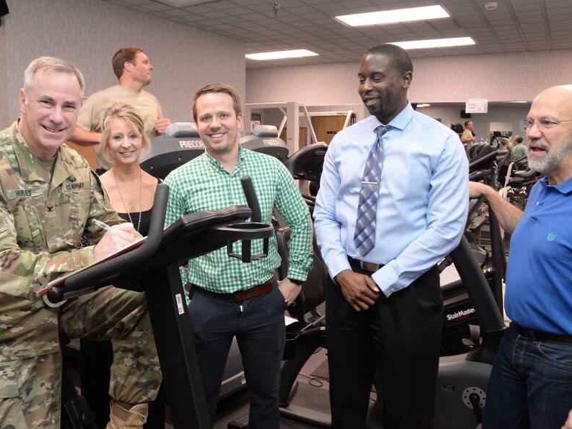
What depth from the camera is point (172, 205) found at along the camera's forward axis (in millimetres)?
2030

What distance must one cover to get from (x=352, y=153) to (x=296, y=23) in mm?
6083

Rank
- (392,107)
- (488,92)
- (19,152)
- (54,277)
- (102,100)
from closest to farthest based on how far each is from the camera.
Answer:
(54,277) → (19,152) → (392,107) → (102,100) → (488,92)

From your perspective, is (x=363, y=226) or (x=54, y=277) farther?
(x=363, y=226)

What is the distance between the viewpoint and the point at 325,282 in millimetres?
2956

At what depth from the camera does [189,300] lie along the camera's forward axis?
81.1 inches

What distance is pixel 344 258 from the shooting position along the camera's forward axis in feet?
6.59

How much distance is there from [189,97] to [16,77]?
9.44 feet

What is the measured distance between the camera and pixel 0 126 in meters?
4.99

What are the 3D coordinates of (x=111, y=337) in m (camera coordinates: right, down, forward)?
(-0.60, 0.42, 1.72)

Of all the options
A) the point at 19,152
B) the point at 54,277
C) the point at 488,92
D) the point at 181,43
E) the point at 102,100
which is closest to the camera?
the point at 54,277

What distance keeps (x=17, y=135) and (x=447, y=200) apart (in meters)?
1.48

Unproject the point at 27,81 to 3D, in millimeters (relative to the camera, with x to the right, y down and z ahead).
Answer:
(-803, -411, 1560)

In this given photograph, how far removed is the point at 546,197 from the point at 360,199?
0.62 metres

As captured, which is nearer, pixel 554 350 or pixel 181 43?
pixel 554 350

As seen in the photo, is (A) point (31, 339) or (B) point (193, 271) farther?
(B) point (193, 271)

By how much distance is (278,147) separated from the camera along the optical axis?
3.54m

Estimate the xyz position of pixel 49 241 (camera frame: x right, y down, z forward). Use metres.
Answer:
(-0.75, 0.09, 1.61)

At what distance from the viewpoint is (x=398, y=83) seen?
1.94 m

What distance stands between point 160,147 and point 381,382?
174 cm

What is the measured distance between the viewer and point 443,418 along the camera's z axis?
7.88 feet

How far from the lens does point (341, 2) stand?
6499mm

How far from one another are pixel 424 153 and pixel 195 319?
41.9 inches
